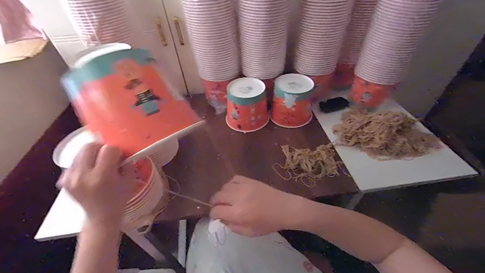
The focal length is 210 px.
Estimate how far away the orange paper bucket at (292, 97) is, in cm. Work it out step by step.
Edge pixels: (292, 73), (292, 128)
True span ≈ 19.9 cm
Span in pixels = 128 − 73 = 55 px
Depth = focal length × true span ÷ span in pixels = 210 × 19.9 ÷ 55 = 76.0 cm
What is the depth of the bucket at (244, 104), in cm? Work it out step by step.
Edge pixels: (247, 77), (247, 132)
True span ≈ 20.2 cm
Span in pixels = 132 − 77 = 55 px
Depth = focal length × true span ÷ span in pixels = 210 × 20.2 ÷ 55 = 77.1 cm
